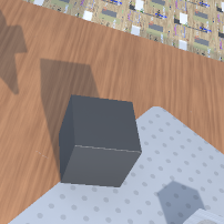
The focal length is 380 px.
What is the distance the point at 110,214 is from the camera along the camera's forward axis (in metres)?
0.29

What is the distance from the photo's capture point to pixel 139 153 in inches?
10.97

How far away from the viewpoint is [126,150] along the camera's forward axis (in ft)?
0.90

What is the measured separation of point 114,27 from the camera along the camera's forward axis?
6.894 feet

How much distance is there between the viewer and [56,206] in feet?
0.92
